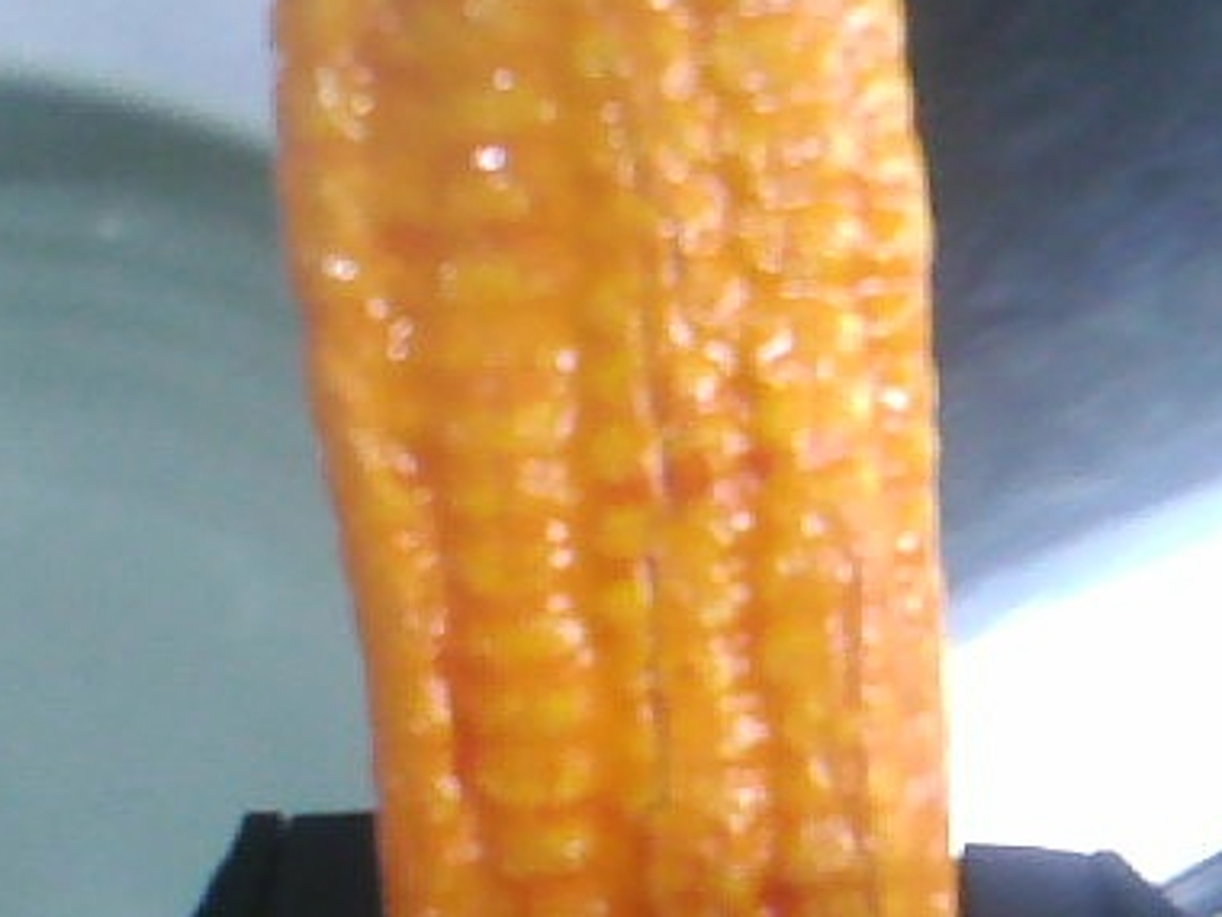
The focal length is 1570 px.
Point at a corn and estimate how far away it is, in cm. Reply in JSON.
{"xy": [606, 175], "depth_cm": 8.2}
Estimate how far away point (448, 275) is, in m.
0.082
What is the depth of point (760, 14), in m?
0.082
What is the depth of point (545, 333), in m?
0.083
